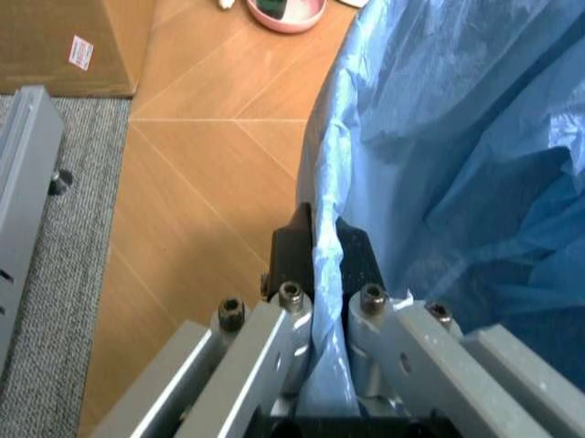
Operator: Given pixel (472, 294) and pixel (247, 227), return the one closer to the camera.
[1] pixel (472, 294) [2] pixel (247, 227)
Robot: 1
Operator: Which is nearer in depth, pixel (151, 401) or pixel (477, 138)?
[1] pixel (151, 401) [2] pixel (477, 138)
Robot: 1
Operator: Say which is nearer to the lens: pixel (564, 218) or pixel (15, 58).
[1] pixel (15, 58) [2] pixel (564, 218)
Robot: 2
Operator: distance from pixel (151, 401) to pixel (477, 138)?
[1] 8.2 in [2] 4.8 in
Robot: 1
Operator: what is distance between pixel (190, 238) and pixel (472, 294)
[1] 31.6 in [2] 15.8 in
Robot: 2
